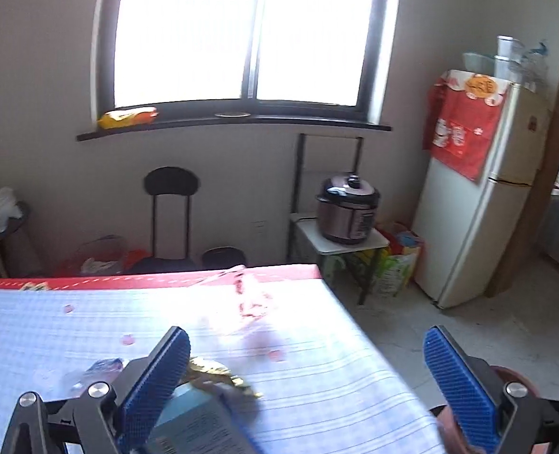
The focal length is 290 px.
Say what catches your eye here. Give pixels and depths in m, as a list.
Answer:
- black chair (170, 215): 1.361 m
- blue carton (208, 442): 0.258 m
- crumpled gold wrapper (212, 374): 0.301 m
- table (355, 400): 0.367 m

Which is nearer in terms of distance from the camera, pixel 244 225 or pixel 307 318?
pixel 307 318

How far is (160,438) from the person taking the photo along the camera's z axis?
24.5 centimetres

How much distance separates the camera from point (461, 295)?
1.536 meters

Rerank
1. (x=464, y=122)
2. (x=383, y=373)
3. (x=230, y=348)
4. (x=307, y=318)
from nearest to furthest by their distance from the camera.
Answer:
(x=383, y=373) → (x=230, y=348) → (x=307, y=318) → (x=464, y=122)

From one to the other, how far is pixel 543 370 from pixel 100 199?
8.597 ft

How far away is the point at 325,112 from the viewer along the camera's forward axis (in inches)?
60.08

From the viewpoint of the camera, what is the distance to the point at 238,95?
1.351m

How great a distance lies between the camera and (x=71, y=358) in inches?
15.11

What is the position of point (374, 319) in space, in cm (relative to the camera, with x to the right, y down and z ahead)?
(51.7, 50.6, 149.8)

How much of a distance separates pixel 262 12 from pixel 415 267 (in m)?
1.749

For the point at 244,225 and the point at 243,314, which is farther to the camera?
the point at 244,225

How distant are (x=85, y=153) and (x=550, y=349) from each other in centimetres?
288.5

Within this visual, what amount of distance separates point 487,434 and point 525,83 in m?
1.699

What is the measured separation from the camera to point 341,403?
36.8 centimetres

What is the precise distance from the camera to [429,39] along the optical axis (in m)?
1.279

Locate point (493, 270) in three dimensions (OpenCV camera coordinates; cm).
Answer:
(140.2, 26.7, 153.9)

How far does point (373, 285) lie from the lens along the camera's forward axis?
64.40 inches
